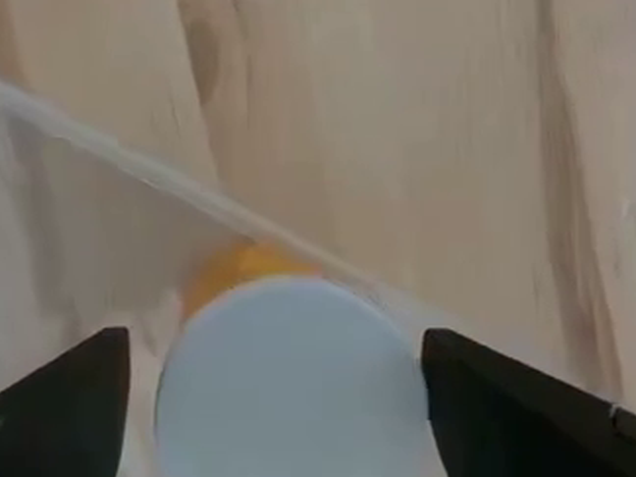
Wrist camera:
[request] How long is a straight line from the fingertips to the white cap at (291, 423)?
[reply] From the fingertips, the distance to the white cap at (291, 423) comes to 12 mm.
